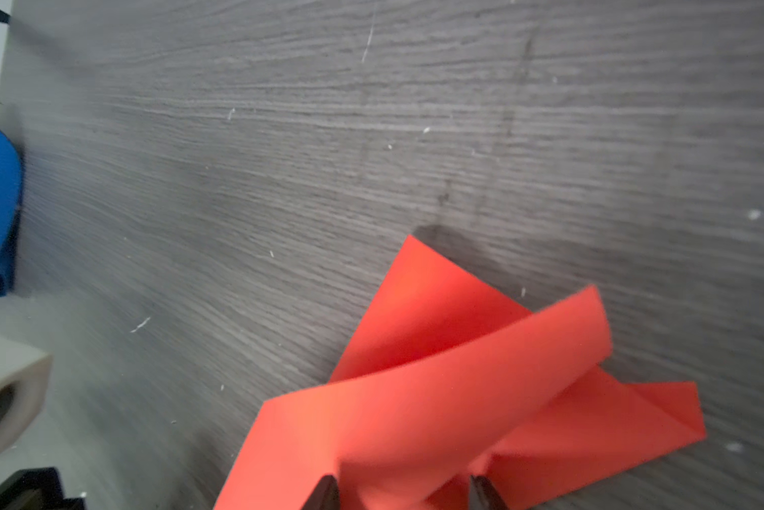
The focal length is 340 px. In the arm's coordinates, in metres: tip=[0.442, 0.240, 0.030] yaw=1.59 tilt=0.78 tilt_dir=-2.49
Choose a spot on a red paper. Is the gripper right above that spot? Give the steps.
Red paper: pixel (401, 423)
Where the gripper would land: (404, 493)
Error right in the image ≈ 0.002 m
Error up in the image ≈ 0.019 m
Image right, in the arm's axes = (cos(yaw), sin(yaw)) = (cos(1.59), sin(1.59)) = (-0.019, 1.000)
Image up, in the arm's axes = (-sin(yaw), cos(yaw)) = (-1.000, -0.019)
Move = error right * image right + error up * image up = 0.002 * (-0.019, 1.000) + 0.019 * (-1.000, -0.019) = (-0.019, 0.002) m
New position = tip + move = (0.442, 0.240) + (-0.019, 0.002) = (0.423, 0.242) m
Length of the move = sqrt((-0.019)^2 + 0.002^2) = 0.019 m
Lined up (within 0.02 m)? 0.019 < 0.02, so yes
